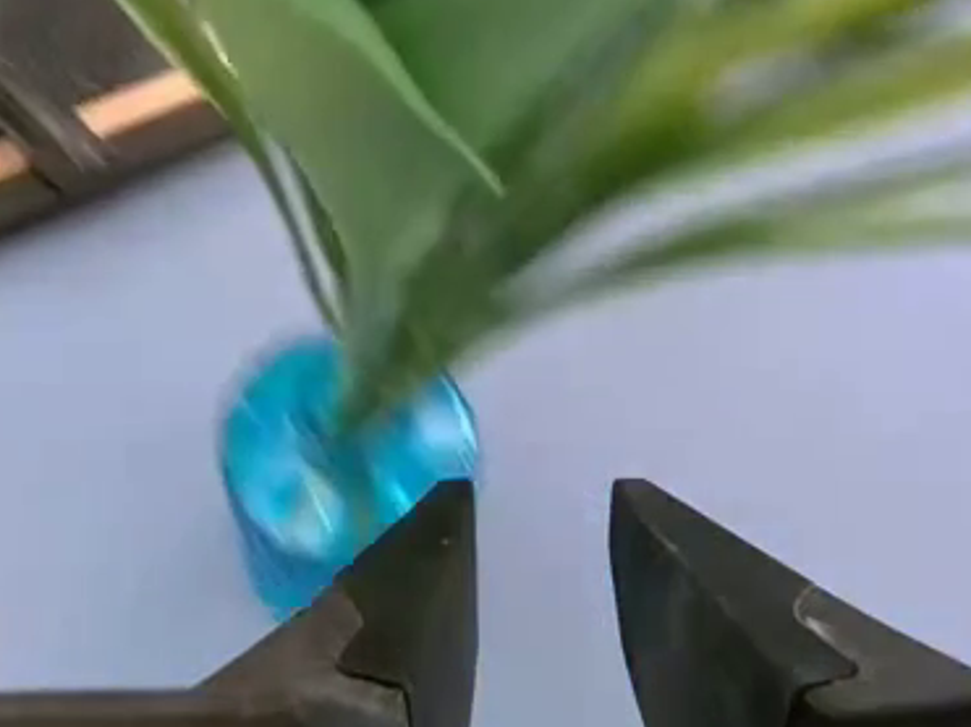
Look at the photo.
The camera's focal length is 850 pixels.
> Is the blue vase at <307, 456> leftward or rightward of the gripper?
left
> Approach-axis distance from fingertips to the blue vase at <307, 456>, please. No need to be exact.
about 87 millimeters
